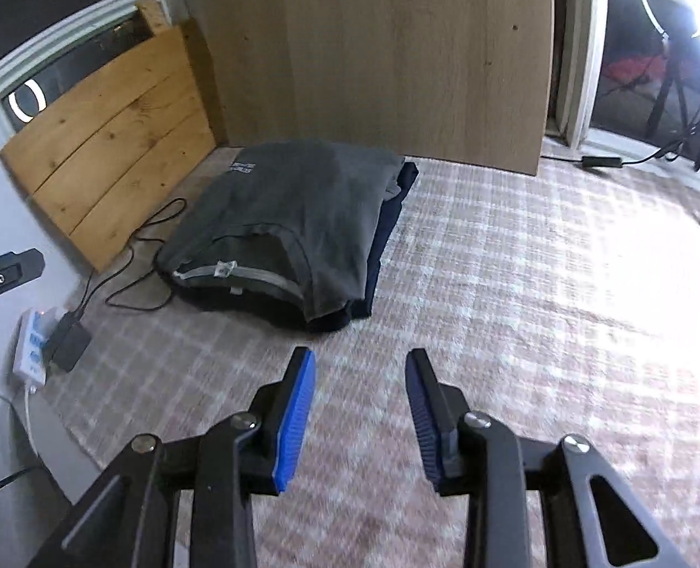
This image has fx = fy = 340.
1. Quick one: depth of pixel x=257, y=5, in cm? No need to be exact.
38 cm
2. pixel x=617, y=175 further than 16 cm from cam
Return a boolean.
True
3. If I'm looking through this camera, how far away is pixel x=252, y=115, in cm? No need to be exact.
52 cm
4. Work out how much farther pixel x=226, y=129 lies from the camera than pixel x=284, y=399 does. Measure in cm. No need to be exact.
48 cm
